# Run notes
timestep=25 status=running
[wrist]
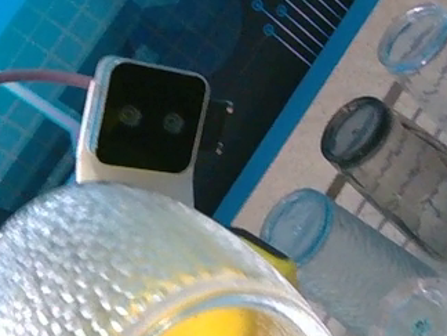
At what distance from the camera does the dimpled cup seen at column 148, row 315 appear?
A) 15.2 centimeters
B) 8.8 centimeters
B
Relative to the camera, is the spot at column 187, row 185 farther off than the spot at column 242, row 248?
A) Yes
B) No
A
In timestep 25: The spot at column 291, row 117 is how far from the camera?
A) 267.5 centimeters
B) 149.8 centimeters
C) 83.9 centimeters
C
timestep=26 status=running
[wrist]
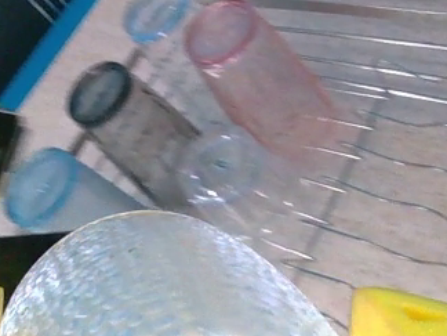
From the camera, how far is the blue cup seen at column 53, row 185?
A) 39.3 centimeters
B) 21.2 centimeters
A
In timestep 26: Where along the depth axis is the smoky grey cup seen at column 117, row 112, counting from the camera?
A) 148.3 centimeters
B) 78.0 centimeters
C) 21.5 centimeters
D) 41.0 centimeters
D
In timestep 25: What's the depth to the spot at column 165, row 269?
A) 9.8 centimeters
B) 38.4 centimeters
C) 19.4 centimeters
A
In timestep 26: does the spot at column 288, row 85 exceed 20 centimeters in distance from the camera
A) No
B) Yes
B
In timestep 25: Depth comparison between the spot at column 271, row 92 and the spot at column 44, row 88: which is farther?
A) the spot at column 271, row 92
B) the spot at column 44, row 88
A
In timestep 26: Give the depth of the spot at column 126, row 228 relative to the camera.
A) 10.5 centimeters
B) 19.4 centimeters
A
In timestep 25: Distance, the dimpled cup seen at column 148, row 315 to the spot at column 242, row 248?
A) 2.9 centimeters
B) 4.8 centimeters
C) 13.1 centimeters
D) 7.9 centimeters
A
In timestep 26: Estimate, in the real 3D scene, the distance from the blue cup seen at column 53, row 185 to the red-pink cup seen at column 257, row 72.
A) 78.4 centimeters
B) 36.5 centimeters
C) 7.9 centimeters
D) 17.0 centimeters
D
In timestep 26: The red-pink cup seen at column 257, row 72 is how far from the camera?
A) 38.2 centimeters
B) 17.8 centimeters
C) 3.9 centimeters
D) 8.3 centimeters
A
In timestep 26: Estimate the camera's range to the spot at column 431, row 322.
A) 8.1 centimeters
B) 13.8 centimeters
A
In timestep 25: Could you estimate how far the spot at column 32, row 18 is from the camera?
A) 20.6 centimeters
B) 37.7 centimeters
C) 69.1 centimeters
C
